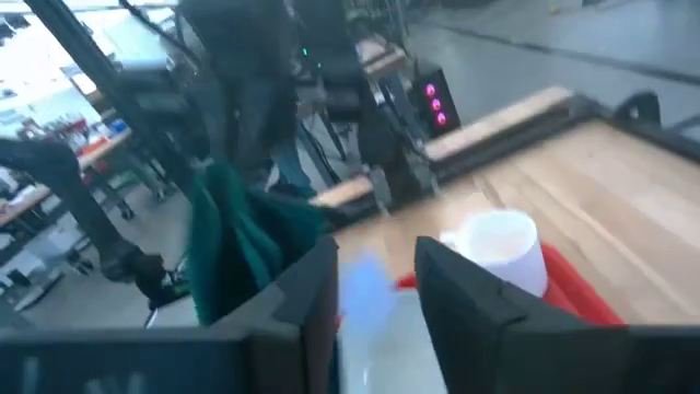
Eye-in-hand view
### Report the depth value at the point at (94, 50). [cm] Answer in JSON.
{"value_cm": 59.4}

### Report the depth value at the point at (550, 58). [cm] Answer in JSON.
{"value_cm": 289.4}

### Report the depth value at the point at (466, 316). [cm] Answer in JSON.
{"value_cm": 7.6}

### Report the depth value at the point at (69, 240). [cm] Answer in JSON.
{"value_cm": 379.9}

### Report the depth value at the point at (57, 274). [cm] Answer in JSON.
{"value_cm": 394.0}

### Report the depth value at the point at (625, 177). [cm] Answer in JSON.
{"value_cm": 49.8}

